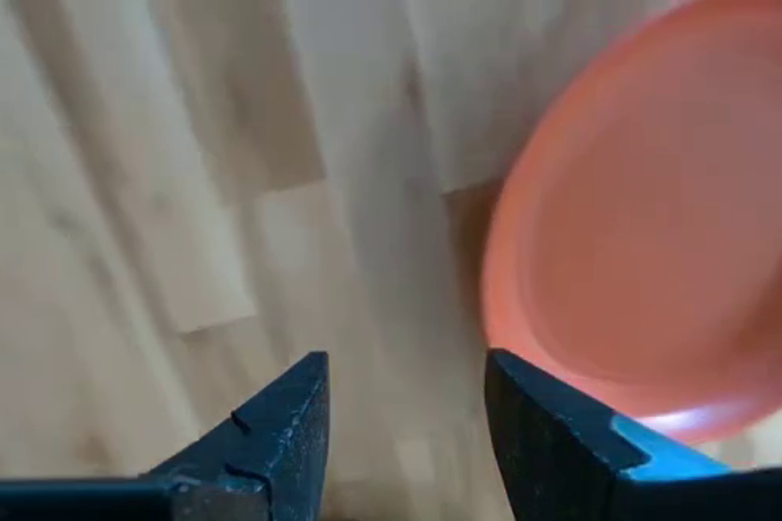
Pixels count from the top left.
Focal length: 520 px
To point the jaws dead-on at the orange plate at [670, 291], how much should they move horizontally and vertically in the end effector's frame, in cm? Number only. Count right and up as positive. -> (+13.5, -3.2)
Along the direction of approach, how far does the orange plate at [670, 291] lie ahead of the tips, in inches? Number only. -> 5.1
